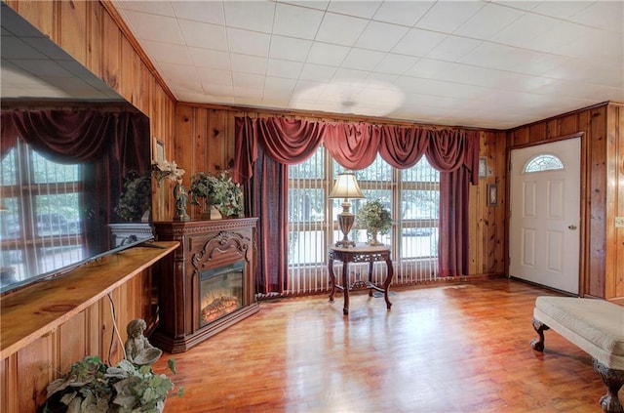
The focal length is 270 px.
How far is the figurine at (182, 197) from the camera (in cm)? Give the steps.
Opposite edges: (179, 178), (182, 221)
True size ~ 36.8 cm
Size in the image = sqrt((182 - 179)**2 + (221 - 178)**2) = 43 px
Depth = focal length * true size / size in the image = 270 * 36.8 / 43 = 231.1 cm
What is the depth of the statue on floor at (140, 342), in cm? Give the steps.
Opposite edges: (140, 318), (140, 365)
True size ~ 25.9 cm
Size in the image = 365 - 318 = 47 px
Depth = focal length * true size / size in the image = 270 * 25.9 / 47 = 148.8 cm
